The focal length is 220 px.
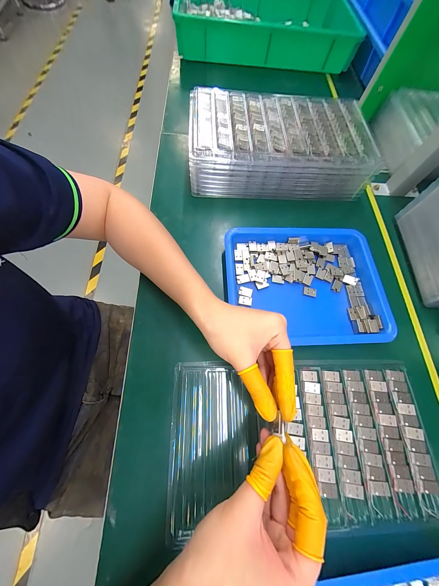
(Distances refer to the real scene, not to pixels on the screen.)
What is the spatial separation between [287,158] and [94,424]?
550 millimetres

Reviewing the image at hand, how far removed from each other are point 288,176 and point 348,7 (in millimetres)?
618

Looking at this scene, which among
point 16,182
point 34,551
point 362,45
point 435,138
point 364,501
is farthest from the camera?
point 34,551

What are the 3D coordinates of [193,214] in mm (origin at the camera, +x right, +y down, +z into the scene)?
(-43, -132, 363)

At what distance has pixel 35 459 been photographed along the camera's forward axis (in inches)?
10.82

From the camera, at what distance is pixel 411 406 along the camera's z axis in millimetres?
259

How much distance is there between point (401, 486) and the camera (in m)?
0.230

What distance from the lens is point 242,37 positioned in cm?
51.7

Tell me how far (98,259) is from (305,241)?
1.114m

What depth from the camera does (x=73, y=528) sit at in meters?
0.803

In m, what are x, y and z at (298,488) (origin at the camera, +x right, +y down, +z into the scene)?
(0.058, 0.143, 0.159)

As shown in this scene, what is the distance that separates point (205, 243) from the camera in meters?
0.335

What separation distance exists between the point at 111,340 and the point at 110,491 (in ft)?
0.794

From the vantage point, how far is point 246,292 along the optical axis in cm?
30.4

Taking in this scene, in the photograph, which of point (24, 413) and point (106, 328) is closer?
point (24, 413)

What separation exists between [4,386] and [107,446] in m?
0.231

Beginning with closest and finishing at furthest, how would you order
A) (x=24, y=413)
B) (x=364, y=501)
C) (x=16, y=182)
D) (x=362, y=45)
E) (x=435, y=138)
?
(x=16, y=182), (x=364, y=501), (x=24, y=413), (x=435, y=138), (x=362, y=45)

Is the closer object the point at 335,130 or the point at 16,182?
the point at 16,182

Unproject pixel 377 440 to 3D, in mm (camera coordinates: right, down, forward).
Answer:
(178, 166, 245)

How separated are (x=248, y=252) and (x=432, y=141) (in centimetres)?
31.8

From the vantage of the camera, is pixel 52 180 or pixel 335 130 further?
pixel 335 130

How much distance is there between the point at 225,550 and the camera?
146mm

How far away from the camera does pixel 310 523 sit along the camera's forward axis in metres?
0.145
